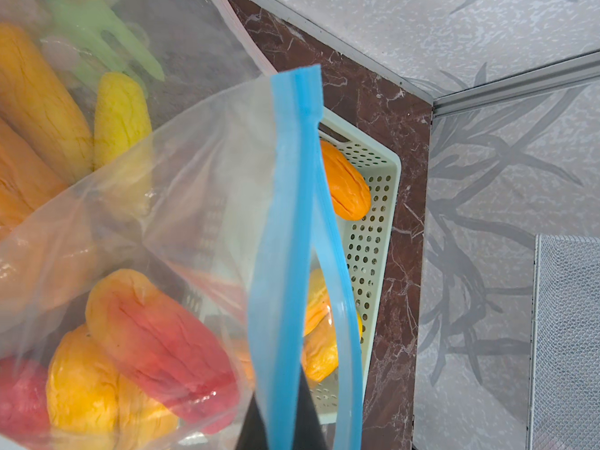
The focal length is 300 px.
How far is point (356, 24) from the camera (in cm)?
48.4
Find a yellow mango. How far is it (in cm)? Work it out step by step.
Pixel: (82, 372)
Edge pixels: (47, 397), (117, 396)
Apparent size = √((117 − 47)² + (397 − 396)²) = 70 px
Physical size ≈ 3.9 cm
Depth = focal length × physical size / apparent size = 300 × 3.9 / 70 = 16.7 cm
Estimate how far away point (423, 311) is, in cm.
69.1
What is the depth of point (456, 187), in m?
0.66
